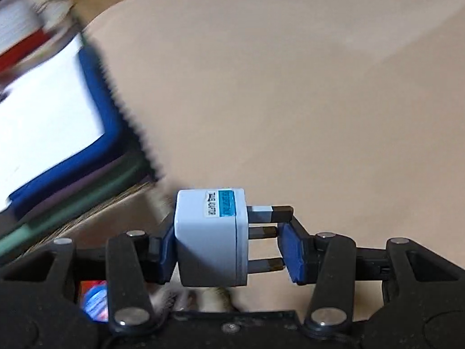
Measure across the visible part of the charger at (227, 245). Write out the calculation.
True span ≈ 3.7 cm
Opposite edges: (223, 188), (231, 286)
Span in pixels = √((231 - 223)² + (286 - 188)²) = 98 px
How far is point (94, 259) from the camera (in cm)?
8.4
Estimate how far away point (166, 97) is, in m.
0.382
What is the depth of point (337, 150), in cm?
26.0
